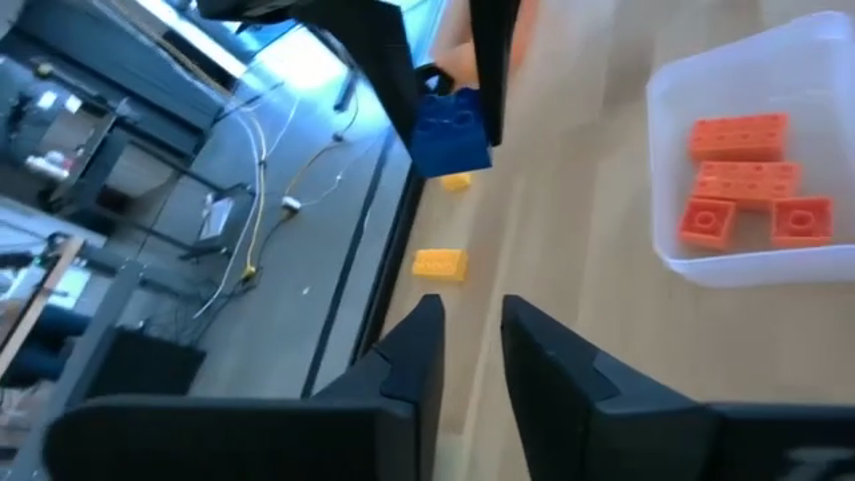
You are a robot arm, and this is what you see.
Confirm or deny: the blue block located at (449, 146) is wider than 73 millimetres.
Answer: Nope.
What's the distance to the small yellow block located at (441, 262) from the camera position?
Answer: Approximately 502 millimetres.
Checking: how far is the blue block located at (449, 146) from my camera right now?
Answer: Approximately 185 millimetres.
